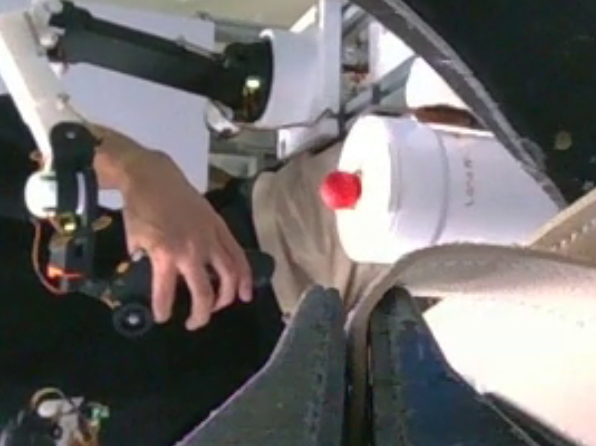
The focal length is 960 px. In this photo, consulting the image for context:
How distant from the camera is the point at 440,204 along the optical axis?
1.801 ft

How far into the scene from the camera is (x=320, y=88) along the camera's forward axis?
1.001 meters

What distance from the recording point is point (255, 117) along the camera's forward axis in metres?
1.072

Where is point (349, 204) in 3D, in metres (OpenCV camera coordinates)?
(0.032, -0.012, 0.580)

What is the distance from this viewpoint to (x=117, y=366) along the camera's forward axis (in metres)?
1.026

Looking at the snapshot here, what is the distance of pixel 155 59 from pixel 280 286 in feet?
0.924

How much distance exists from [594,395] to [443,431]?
0.344 ft

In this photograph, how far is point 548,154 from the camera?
15.6 centimetres

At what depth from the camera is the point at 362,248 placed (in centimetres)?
57.6

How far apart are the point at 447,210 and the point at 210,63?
556 mm

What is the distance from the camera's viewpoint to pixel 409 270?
142mm

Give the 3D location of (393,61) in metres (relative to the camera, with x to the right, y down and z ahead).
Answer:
(0.095, -0.157, 0.923)

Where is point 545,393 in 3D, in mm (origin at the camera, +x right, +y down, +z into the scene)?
(48, 33, 184)

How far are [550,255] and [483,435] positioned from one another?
6.6 centimetres

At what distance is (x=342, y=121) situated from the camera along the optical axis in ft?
3.304

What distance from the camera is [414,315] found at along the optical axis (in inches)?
4.86
